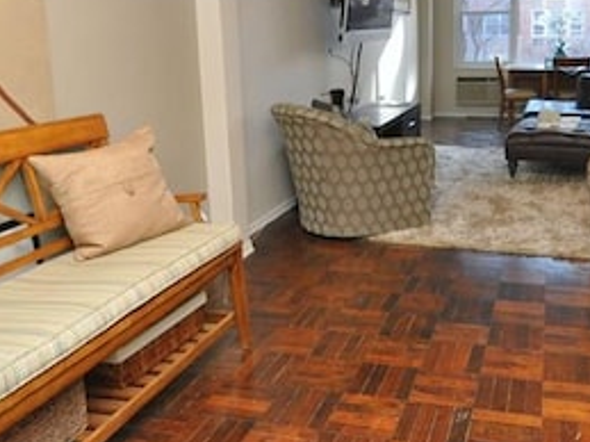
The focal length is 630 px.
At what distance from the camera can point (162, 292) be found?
216cm

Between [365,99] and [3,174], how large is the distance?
4.39 metres

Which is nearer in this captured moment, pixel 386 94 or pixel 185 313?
pixel 185 313

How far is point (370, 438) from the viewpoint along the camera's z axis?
2106 mm

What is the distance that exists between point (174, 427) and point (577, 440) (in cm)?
131

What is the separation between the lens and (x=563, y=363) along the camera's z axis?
2.38m

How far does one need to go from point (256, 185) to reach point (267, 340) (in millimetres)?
1534

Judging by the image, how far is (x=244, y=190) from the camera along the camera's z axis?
3.64 meters

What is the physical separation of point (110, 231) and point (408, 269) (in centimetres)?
167

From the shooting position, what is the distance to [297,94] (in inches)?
184

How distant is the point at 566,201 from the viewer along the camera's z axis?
13.9ft

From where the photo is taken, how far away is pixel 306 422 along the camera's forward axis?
2.23m

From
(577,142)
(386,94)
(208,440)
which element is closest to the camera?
(208,440)

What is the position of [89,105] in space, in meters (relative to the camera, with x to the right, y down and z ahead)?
(-0.81, -0.49, 2.67)

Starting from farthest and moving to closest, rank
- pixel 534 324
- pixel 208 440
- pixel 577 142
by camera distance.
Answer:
1. pixel 577 142
2. pixel 534 324
3. pixel 208 440

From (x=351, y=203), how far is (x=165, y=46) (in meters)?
1.44

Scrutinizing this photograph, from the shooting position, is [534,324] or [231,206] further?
[231,206]

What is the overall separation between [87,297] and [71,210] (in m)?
0.44

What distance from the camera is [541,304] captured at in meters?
2.87

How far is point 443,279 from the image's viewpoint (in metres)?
3.23

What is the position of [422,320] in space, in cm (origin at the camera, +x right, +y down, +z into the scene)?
(59, 43, 283)

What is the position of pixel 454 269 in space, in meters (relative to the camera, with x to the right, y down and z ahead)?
(0.87, 0.25, 3.33)
